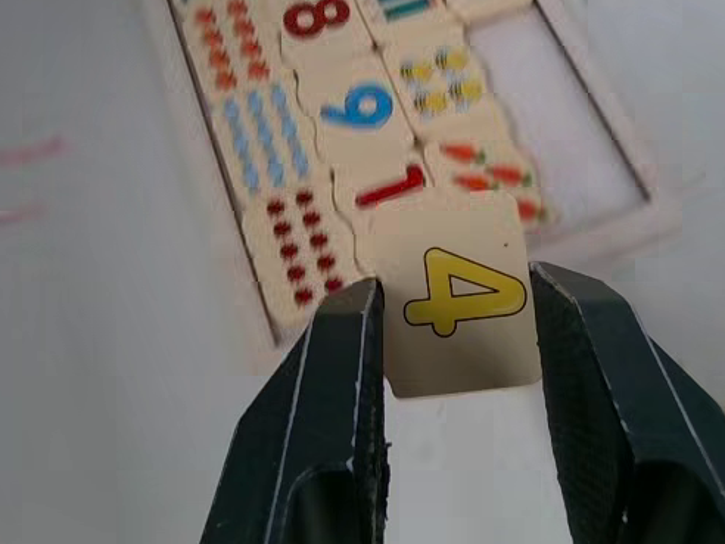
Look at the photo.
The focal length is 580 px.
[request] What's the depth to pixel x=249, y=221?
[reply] about 16.5 cm
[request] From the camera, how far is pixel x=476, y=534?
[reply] about 14.0 cm
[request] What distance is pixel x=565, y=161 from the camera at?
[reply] about 16.5 cm
